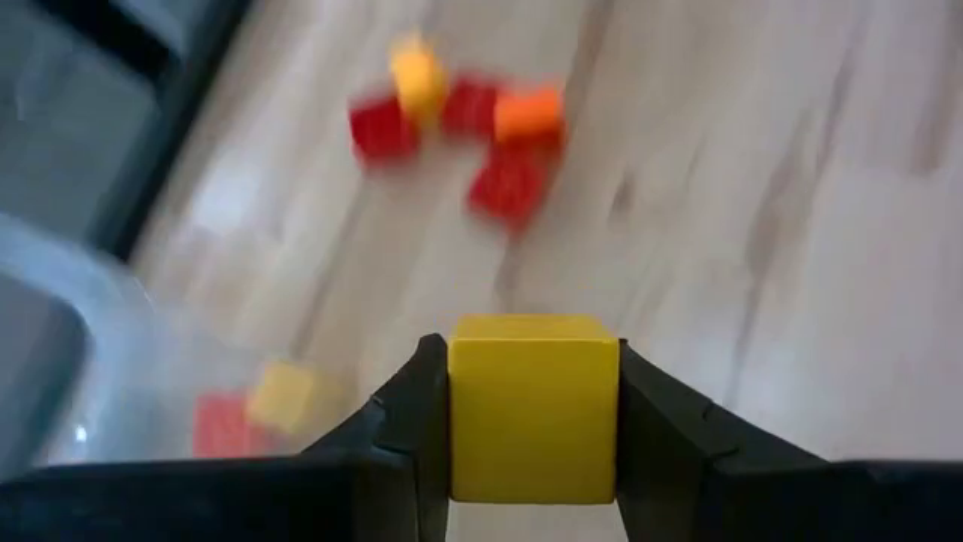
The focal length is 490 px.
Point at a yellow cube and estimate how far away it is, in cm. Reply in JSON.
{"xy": [419, 77], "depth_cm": 25.2}
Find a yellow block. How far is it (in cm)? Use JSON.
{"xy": [533, 363], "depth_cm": 8.4}
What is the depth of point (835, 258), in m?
0.218
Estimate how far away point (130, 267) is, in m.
0.307
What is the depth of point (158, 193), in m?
0.312
